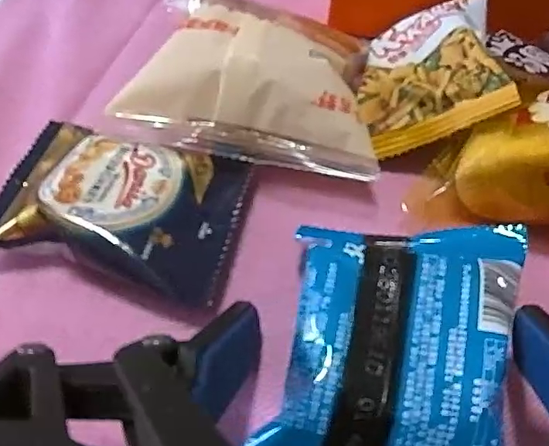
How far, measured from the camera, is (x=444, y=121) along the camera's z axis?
202mm

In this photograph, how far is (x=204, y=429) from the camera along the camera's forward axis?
77 millimetres

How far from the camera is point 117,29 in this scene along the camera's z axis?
280 millimetres

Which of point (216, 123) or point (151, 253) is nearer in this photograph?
point (151, 253)

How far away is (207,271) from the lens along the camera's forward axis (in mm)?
174

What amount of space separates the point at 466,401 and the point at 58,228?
0.126 m

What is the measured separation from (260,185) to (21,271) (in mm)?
91

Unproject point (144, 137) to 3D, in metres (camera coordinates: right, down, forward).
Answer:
(-0.046, -0.029, 0.198)

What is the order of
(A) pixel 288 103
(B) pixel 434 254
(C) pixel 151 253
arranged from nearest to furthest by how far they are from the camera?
(B) pixel 434 254 < (C) pixel 151 253 < (A) pixel 288 103

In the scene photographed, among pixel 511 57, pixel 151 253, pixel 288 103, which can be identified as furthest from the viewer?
pixel 511 57

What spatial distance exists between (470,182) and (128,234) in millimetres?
113

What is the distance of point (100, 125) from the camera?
225 millimetres

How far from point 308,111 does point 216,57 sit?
37 mm

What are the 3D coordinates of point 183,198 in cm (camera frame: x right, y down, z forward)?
(-2.9, -0.8, 18.4)

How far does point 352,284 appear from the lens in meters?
0.144

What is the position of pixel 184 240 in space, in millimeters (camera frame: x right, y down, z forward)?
(-28, 6, 176)

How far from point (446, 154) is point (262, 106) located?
7.0 cm

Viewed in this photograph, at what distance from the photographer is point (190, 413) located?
8.1cm

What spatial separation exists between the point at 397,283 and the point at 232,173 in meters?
0.080

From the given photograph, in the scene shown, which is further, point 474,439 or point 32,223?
point 32,223

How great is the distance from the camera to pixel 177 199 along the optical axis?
0.183m

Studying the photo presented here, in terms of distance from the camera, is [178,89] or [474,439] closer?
[474,439]

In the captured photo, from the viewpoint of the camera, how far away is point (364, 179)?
7.63 inches
